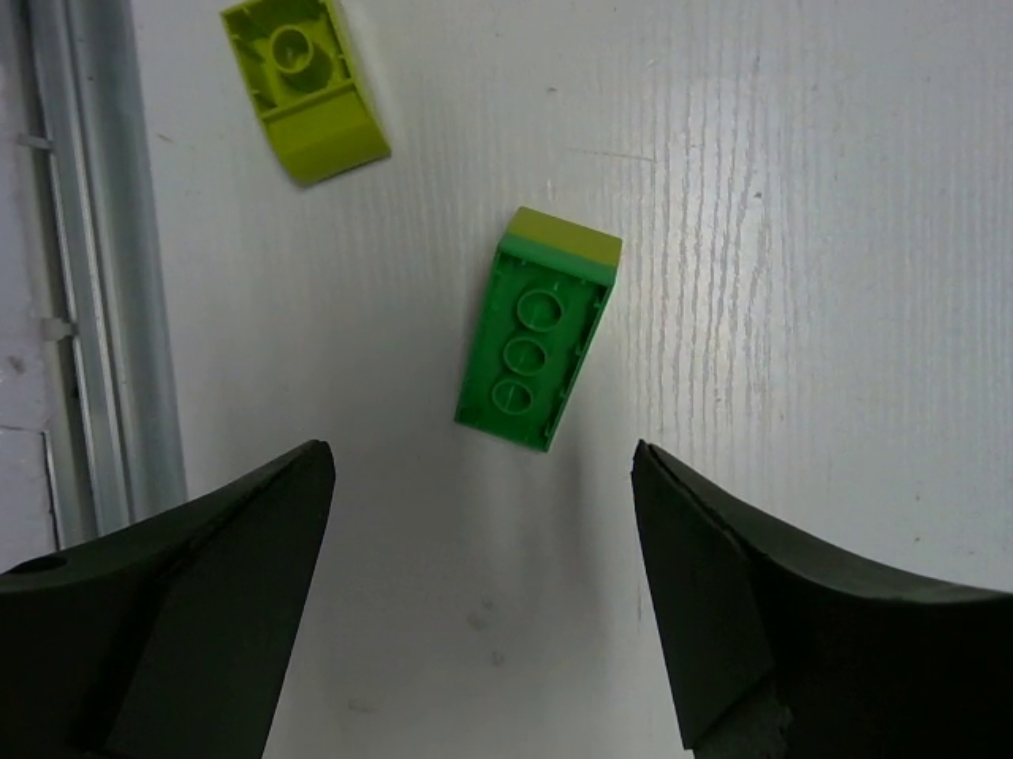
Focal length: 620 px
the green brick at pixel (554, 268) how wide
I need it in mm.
Approximately 31 millimeters.
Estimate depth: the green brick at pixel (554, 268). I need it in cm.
About 16 centimeters.
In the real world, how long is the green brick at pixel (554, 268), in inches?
Roughly 3 inches at its longest.
